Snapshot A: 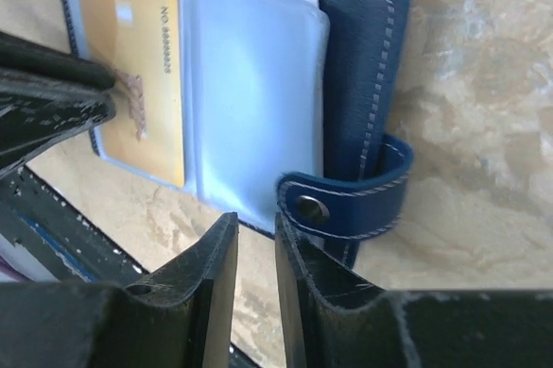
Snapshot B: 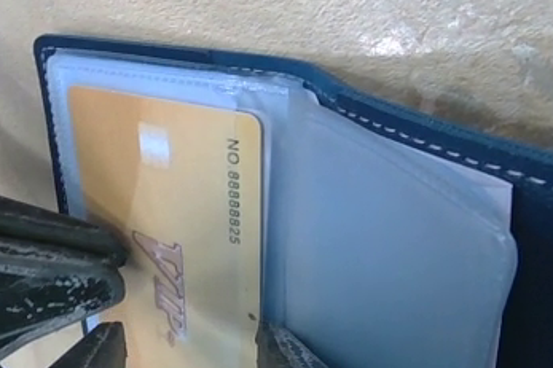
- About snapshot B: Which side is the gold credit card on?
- Left.
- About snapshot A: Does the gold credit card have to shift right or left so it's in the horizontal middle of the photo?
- Right.
